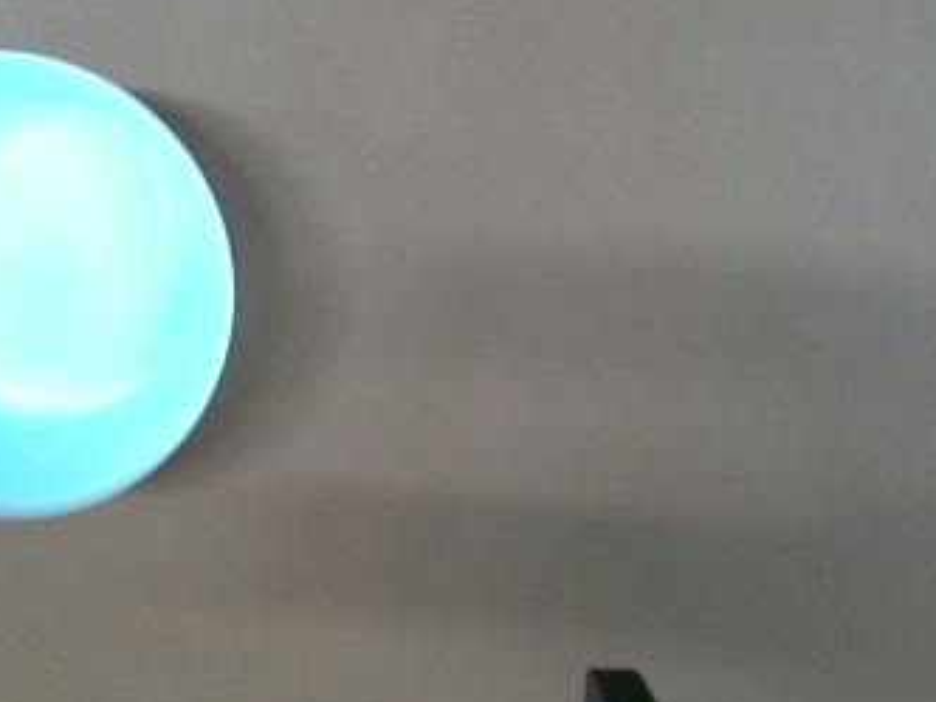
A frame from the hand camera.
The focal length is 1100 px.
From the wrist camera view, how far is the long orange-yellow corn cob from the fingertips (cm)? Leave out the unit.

Not visible.

What translation of the gripper, in its own frame, lands the fingertips on the blue bowl near (1,280) (cm)?

8.8 left, then 4.6 up, then 16.2 forward

